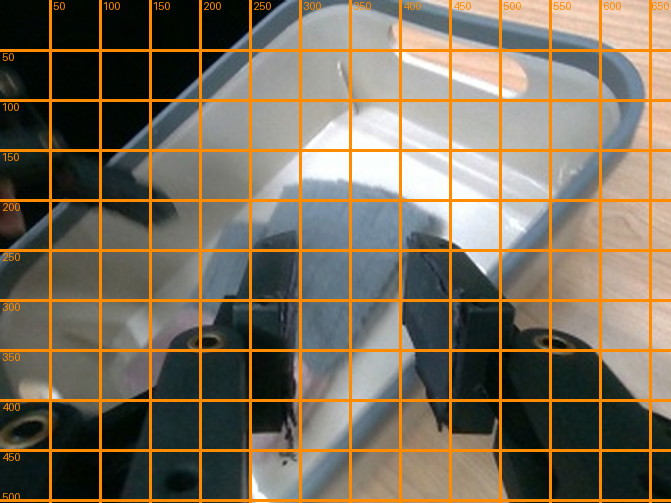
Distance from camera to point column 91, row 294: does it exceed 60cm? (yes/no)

no

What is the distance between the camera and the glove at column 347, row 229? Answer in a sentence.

Along the camera's viewing axis, the glove at column 347, row 229 is 25.1cm out.

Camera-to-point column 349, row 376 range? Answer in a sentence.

The estimated depth of point column 349, row 376 from the camera is 22.8cm.

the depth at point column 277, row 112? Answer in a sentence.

From the lens, point column 277, row 112 is about 28.7cm away.

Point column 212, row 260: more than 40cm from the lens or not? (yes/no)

no

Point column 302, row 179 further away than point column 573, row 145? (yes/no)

yes

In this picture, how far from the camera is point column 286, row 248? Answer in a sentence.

Measured from the camera, point column 286, row 248 is 10.0cm away.

